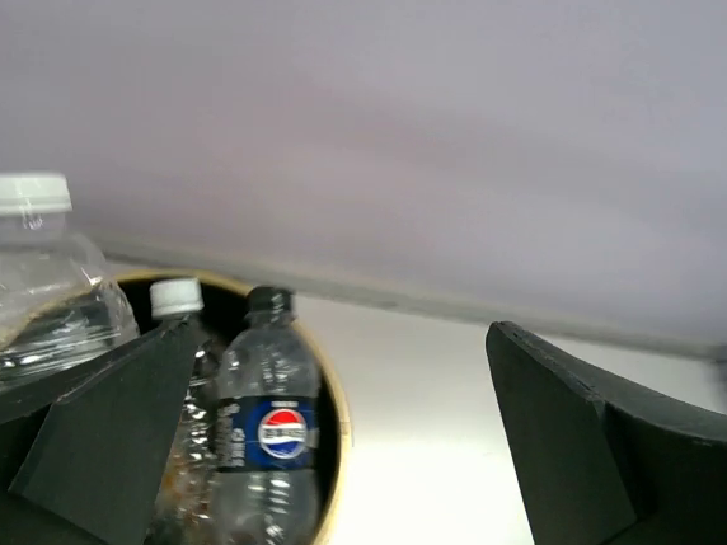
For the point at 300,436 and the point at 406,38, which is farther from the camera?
The point at 406,38 is the farther one.

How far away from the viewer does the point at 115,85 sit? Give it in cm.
Roughly 45.0 cm from the viewpoint.

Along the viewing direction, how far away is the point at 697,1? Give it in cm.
Estimated at 37.8 cm.

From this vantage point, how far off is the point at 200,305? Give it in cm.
Looks like 32.3 cm.

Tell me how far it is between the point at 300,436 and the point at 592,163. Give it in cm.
Close to 40.9 cm.

